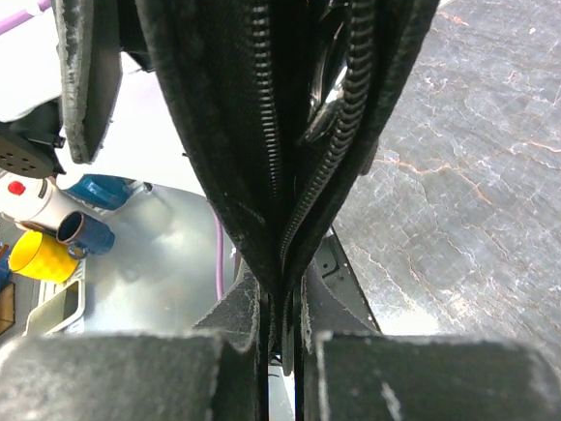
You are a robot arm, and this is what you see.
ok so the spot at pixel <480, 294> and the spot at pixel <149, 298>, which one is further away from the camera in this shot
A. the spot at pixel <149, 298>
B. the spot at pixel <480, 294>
A
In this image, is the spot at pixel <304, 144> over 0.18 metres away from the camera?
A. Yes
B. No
B
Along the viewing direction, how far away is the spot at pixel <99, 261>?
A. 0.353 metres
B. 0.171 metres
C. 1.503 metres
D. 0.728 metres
D
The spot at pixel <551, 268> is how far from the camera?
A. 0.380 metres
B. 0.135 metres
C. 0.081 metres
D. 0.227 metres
A
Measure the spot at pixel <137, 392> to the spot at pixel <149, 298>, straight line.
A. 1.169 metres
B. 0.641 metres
B
